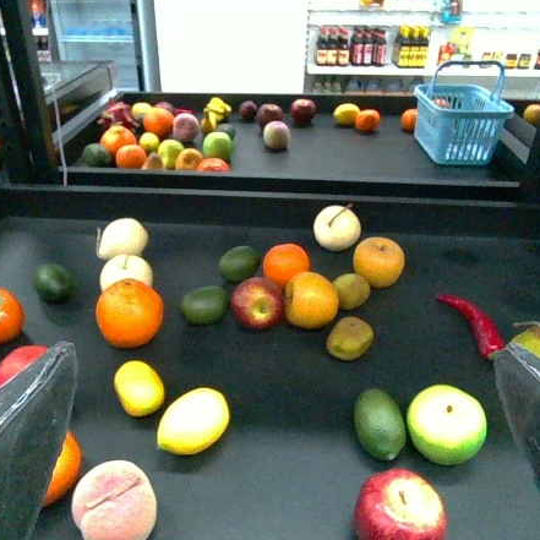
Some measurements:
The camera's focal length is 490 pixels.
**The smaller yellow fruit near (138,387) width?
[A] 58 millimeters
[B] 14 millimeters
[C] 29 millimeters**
A

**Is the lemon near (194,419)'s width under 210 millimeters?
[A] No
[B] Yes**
B

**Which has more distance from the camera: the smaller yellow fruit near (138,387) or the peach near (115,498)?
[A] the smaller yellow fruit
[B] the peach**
A

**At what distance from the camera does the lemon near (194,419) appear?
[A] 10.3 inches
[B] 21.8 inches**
B

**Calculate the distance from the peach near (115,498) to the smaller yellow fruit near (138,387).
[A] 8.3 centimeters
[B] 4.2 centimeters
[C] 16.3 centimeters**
C

